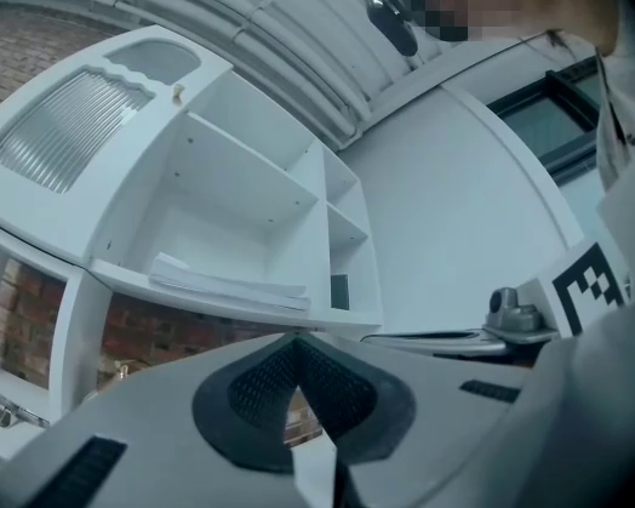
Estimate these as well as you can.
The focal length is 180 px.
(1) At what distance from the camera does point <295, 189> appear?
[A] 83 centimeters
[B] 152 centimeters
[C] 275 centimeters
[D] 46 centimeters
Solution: D
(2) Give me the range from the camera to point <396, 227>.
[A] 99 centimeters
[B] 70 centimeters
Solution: A
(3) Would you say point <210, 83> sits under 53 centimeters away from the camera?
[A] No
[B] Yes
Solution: B
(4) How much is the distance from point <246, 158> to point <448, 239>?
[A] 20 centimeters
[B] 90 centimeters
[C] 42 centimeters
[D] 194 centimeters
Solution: B
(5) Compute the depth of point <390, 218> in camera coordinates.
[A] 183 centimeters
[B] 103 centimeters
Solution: B
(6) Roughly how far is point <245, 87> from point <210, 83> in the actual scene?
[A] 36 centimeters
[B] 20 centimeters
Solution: B
